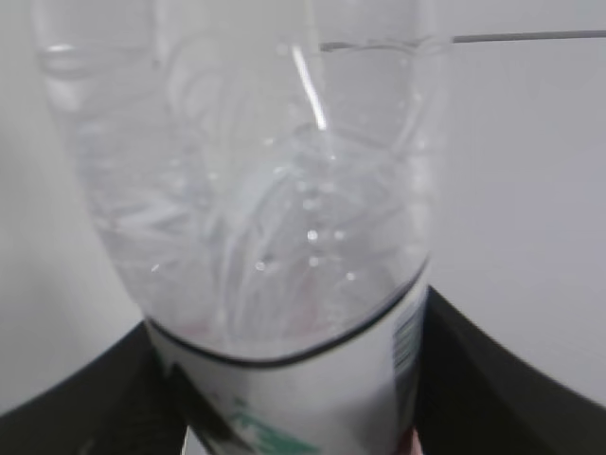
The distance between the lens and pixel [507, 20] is 0.40 metres.
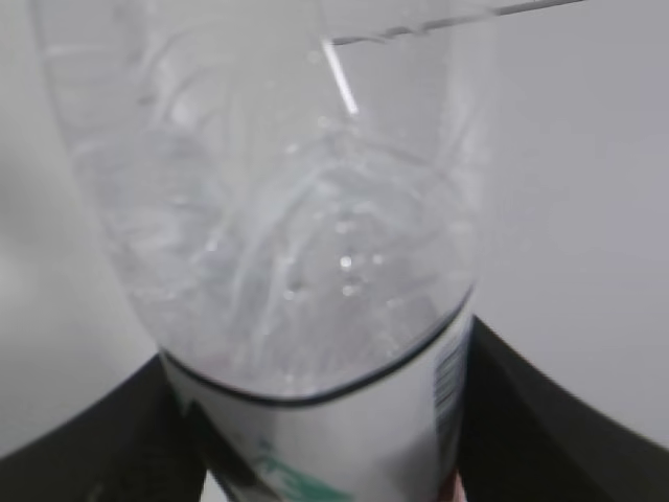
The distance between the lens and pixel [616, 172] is 0.38 metres.
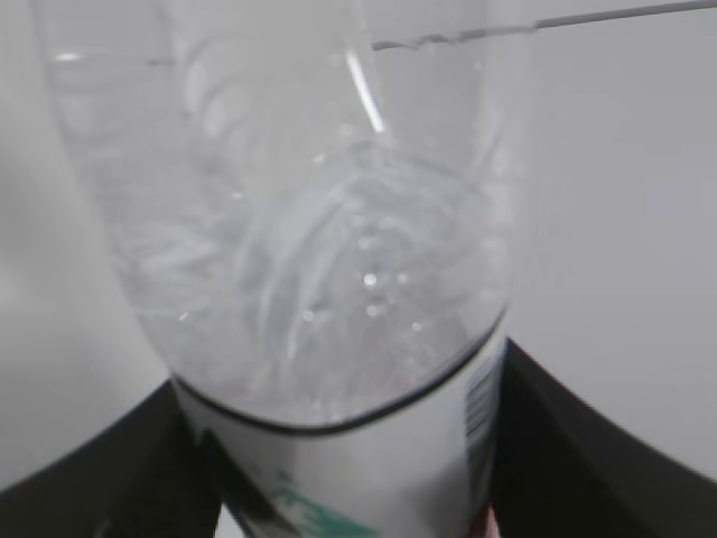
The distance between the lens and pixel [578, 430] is 0.08 metres.
